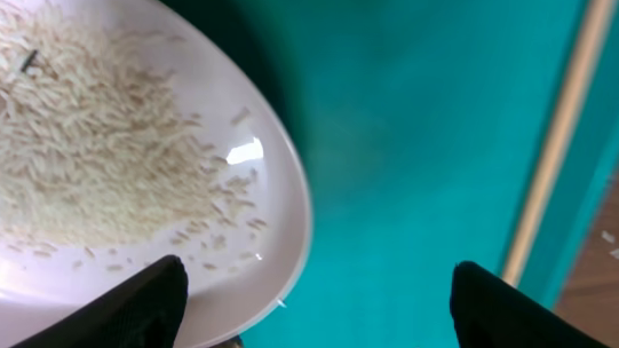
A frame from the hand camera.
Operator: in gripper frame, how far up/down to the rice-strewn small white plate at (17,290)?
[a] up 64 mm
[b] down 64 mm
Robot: b
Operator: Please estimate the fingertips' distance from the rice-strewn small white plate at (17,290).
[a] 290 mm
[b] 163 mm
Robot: b
